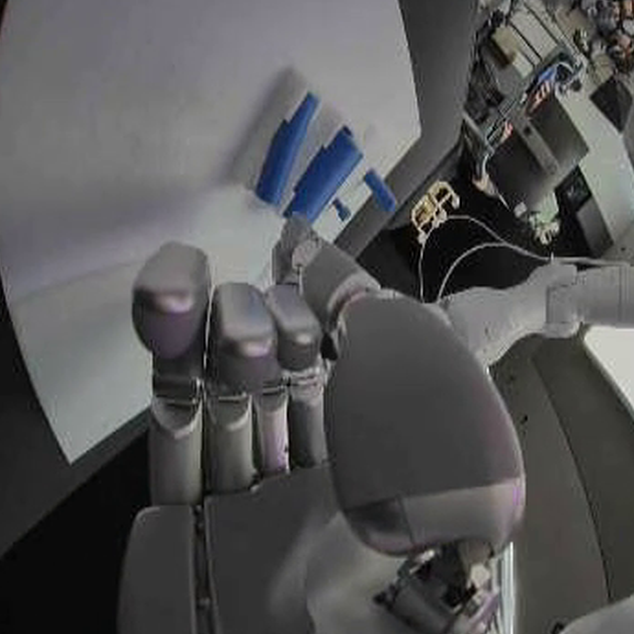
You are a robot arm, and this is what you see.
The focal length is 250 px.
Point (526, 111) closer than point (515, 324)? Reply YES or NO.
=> NO
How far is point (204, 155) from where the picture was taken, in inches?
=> 3.8 inches
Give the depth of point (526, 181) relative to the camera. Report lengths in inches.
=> 35.6 inches
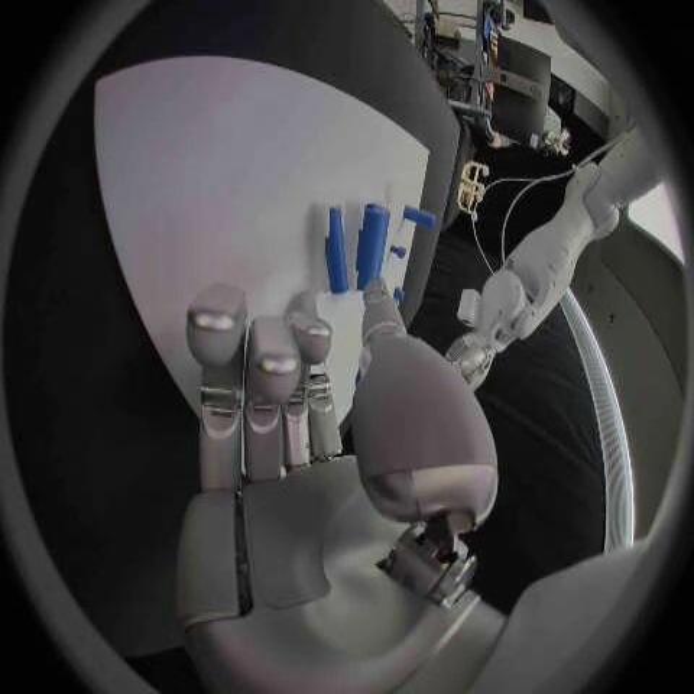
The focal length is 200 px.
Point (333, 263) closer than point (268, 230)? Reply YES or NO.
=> NO
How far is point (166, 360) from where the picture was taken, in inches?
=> 2.8 inches
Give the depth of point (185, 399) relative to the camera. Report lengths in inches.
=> 3.5 inches
